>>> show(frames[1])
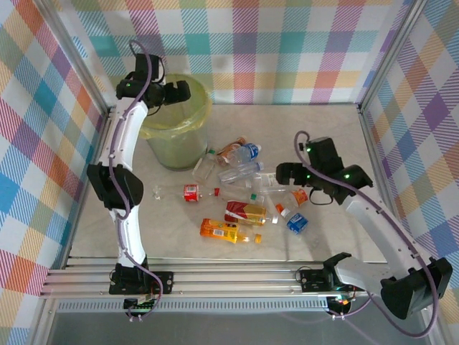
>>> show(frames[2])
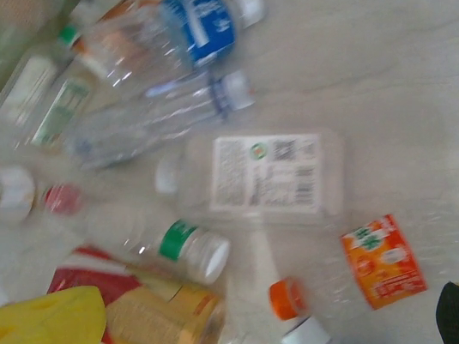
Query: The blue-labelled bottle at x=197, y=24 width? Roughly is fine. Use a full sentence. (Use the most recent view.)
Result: To grasp the blue-labelled bottle at x=197, y=24, the gripper must open about 0.06 m.
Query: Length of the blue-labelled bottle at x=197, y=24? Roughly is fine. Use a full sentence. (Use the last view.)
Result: Measured end to end, the blue-labelled bottle at x=197, y=24 is approximately 0.17 m.
